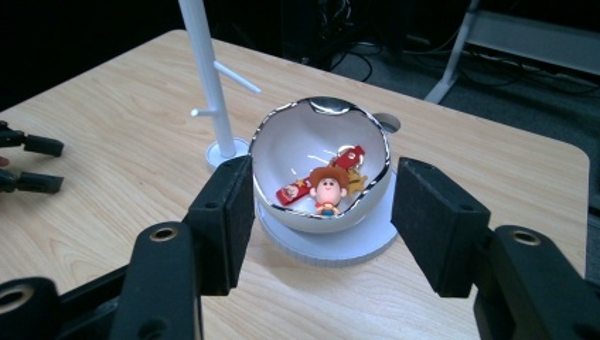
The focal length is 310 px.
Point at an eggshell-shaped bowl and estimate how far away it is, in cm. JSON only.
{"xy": [319, 123], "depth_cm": 34.1}
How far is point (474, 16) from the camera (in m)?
1.365
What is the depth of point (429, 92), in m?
1.598
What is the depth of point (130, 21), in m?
1.070
